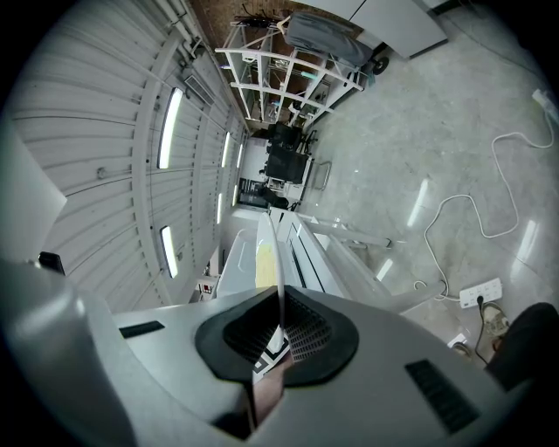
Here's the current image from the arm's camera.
far object the spot at pixel [185, 271] vs the spot at pixel [167, 212] - the spot at pixel [185, 271]
depth at the spot at pixel [369, 119] - 1.09 metres
the spot at pixel [348, 255] depth (from camera) - 0.52 metres
the spot at pixel [239, 202] distance to camera - 4.83 metres
line length the spot at pixel [239, 202] to the spot at pixel [333, 112] - 4.05 metres
depth to the spot at pixel [333, 112] - 2.01 metres
line length the spot at pixel [369, 119] to the spot at pixel [348, 255] - 1.59 metres
the spot at pixel [193, 169] z-depth - 2.93 metres
